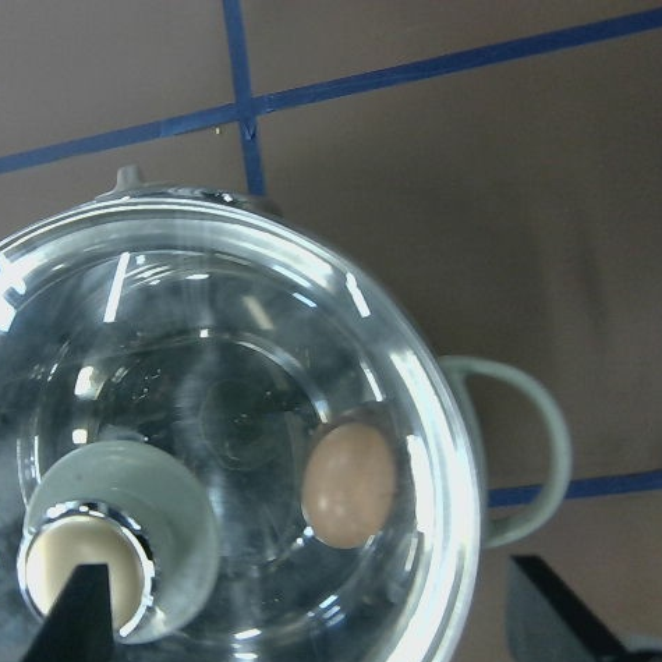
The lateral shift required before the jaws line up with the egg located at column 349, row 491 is 2.9 cm to the right.
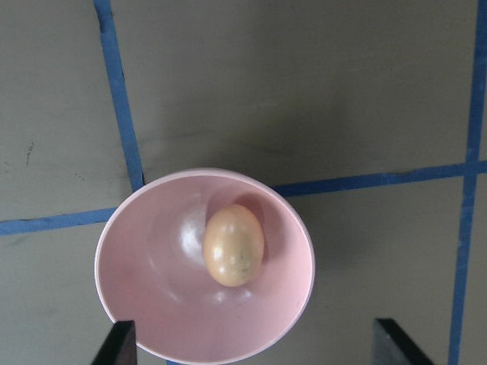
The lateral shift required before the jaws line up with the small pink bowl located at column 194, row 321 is 3.2 cm to the left.
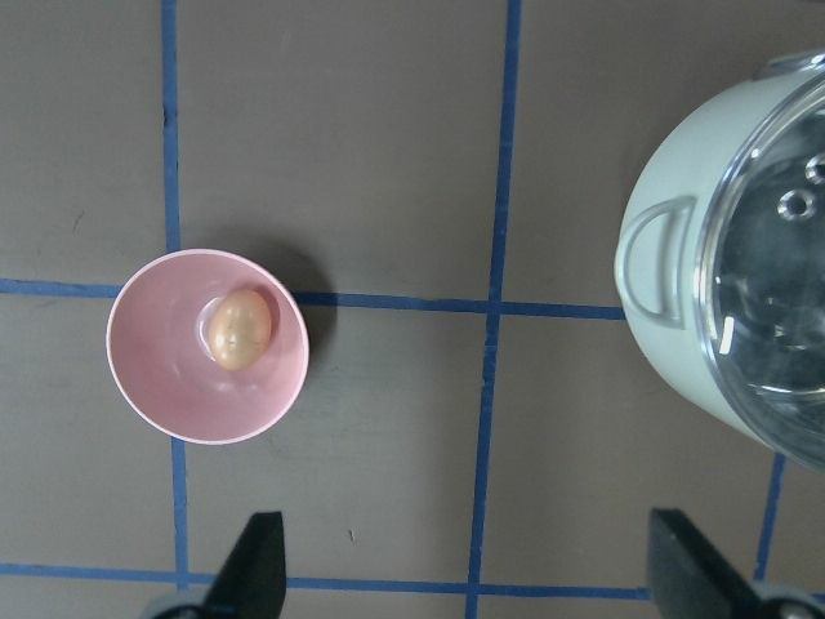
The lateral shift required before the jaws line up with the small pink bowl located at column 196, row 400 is 17.3 cm to the left.
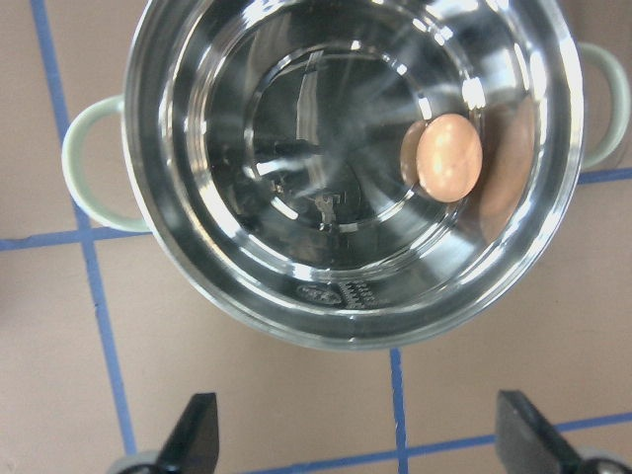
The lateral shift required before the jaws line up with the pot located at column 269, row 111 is 4.6 cm to the left.
